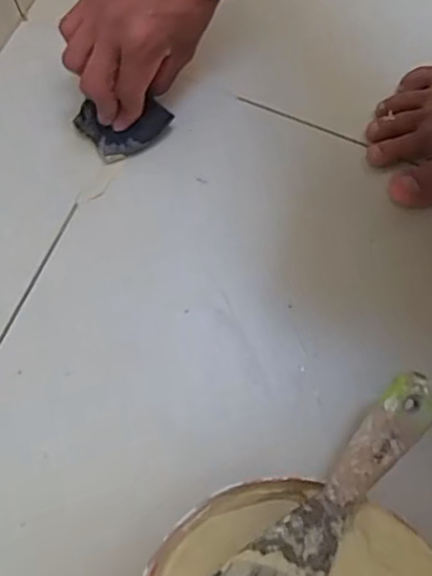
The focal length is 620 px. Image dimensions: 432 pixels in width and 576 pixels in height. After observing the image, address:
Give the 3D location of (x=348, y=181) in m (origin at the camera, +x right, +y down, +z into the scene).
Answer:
(0.102, -0.085, 0.483)

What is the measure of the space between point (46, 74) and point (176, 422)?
0.302 m

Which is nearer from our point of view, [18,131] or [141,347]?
[141,347]

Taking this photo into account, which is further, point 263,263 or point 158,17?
point 263,263

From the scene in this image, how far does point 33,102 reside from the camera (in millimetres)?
495

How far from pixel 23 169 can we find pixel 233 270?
0.617ft

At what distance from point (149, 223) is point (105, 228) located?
34mm

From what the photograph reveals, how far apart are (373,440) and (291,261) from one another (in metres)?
0.147

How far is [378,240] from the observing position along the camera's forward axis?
1.550ft

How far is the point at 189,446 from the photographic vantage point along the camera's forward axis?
1.377ft

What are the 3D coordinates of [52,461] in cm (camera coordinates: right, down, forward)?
(-11.1, 11.4, 42.1)

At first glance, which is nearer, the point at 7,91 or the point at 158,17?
the point at 158,17

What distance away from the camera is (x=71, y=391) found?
43.4 cm

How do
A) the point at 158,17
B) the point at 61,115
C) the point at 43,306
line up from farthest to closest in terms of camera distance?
the point at 61,115
the point at 43,306
the point at 158,17

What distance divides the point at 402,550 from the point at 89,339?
0.784 feet

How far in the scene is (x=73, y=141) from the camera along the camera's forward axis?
0.493m

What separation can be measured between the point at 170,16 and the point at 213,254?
0.173m

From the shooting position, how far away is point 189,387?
0.436m

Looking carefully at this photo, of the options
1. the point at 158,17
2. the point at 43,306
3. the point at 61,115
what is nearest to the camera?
the point at 158,17

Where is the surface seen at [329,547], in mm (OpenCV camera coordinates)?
(65, 150, 382)

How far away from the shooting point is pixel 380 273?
0.465 metres

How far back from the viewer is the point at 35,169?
0.485 metres

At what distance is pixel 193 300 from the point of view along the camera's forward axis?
45.7cm
